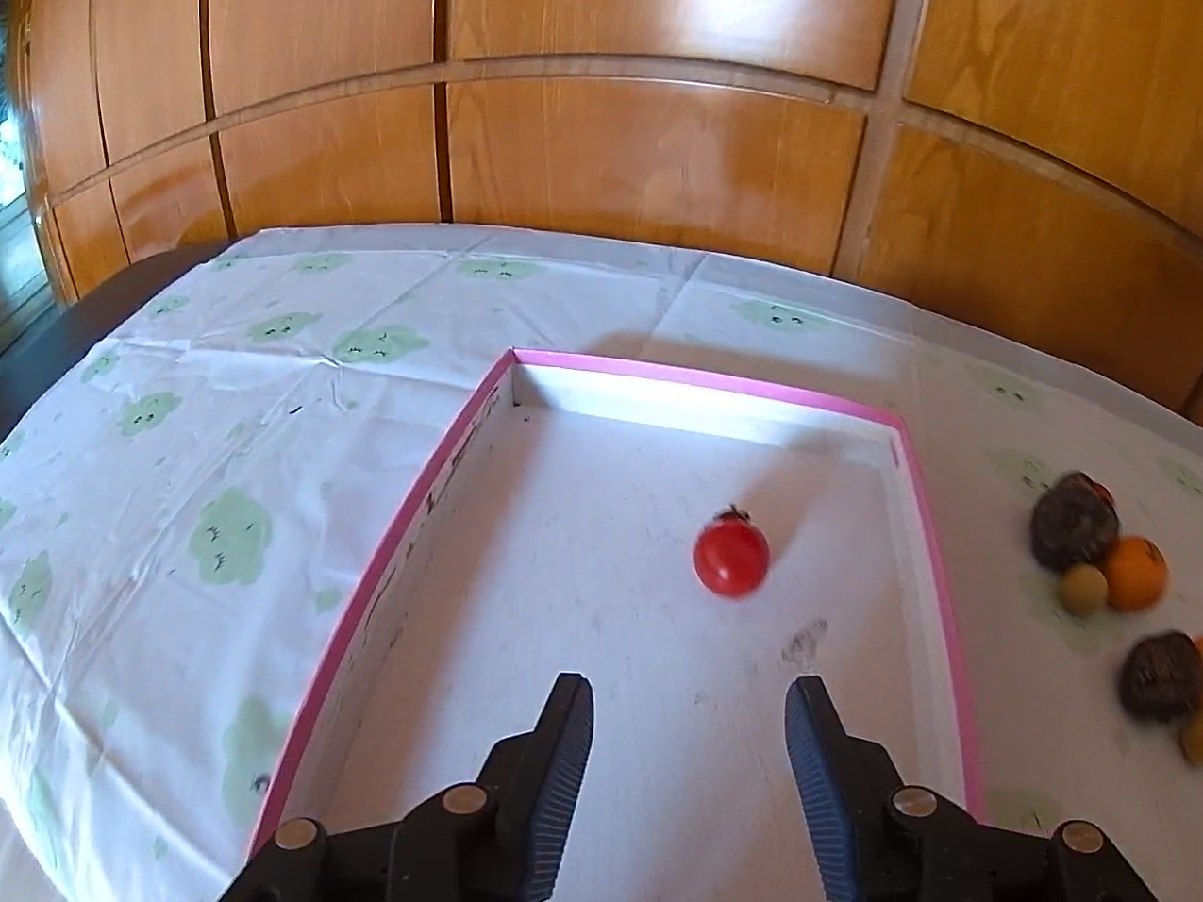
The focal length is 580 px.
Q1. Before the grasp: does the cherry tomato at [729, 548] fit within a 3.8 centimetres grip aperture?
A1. yes

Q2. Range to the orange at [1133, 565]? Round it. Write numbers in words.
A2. twenty-two centimetres

